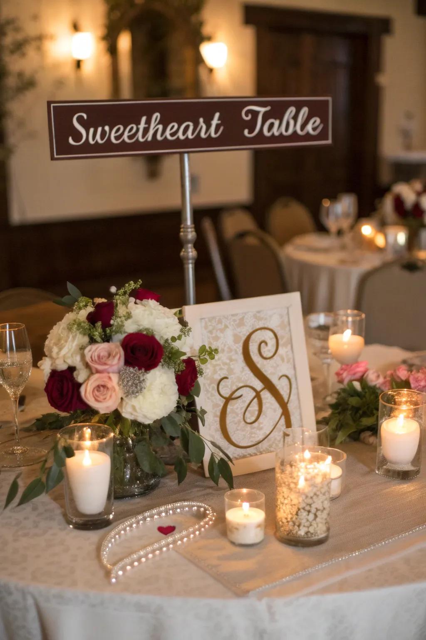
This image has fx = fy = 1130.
- the glass votive candle holder at (88, 475) breadth: 6cm
- the clear glass vase breadth: 9cm
- length (the glass votive candle holder at (88, 475)): 14cm
- the glass votive candle holder at (88, 475) depth (from camera): 149cm
- camera range to the background wine glass at (321, 346): 204cm
